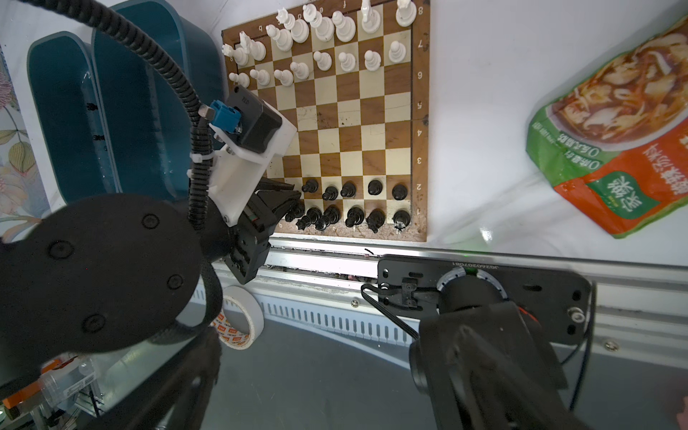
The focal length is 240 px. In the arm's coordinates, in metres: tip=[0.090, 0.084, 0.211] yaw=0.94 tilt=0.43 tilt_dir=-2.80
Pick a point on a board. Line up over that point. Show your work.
Board: pixel (359, 117)
Going straight down, the gripper lands at: (392, 215)
Error right in the picture ≈ -0.040 m
Error up in the picture ≈ 0.097 m
Picture right, in the arm's axes = (cos(yaw), sin(yaw)) = (cos(0.94), sin(0.94)) = (0.590, 0.808)
Picture up, in the arm's axes = (-sin(yaw), cos(yaw)) = (-0.808, 0.590)
Move = error right × picture right + error up × picture up = -0.040 × (0.590, 0.808) + 0.097 × (-0.808, 0.590) = (-0.102, 0.025) m
Target = tip + move = (0.090, 0.084) + (-0.102, 0.025) = (-0.012, 0.109) m
Distance to move = √((-0.102)² + 0.025²) = 0.105 m
Lined up to begin with (within 0.02 m)? 0.105 ≥ 0.02, so no
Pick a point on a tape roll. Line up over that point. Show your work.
Tape roll: pixel (235, 296)
Going straight down, the gripper lands at: (392, 215)
Error right in the picture ≈ -0.233 m
Error up in the picture ≈ -0.145 m
Picture right, in the arm's axes = (cos(yaw), sin(yaw)) = (cos(0.94), sin(0.94)) = (0.590, 0.808)
Picture up, in the arm's axes = (-sin(yaw), cos(yaw)) = (-0.808, 0.590)
Move = error right × picture right + error up × picture up = -0.233 × (0.590, 0.808) + (-0.145) × (-0.808, 0.590) = (-0.020, -0.274) m
Target = tip + move = (0.090, 0.084) + (-0.020, -0.274) = (0.070, -0.190) m
Distance to move = √((-0.020)² + (-0.274)²) = 0.275 m
Lined up to begin with (within 0.02 m)? 0.275 ≥ 0.02, so no
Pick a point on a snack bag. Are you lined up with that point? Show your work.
Snack bag: pixel (607, 139)
Going straight down, the gripper lands at: (392, 215)
Error right in the picture ≈ 0.165 m
Error up in the picture ≈ 0.074 m
Picture right, in the arm's axes = (cos(yaw), sin(yaw)) = (cos(0.94), sin(0.94)) = (0.590, 0.808)
Picture up, in the arm's axes = (-sin(yaw), cos(yaw)) = (-0.808, 0.590)
Move = error right × picture right + error up × picture up = 0.165 × (0.590, 0.808) + 0.074 × (-0.808, 0.590) = (0.038, 0.177) m
Target = tip + move = (0.090, 0.084) + (0.038, 0.177) = (0.128, 0.261) m
Distance to move = √(0.038² + 0.177²) = 0.181 m
Lined up (within 0.02 m)? 0.181 ≥ 0.02, so no
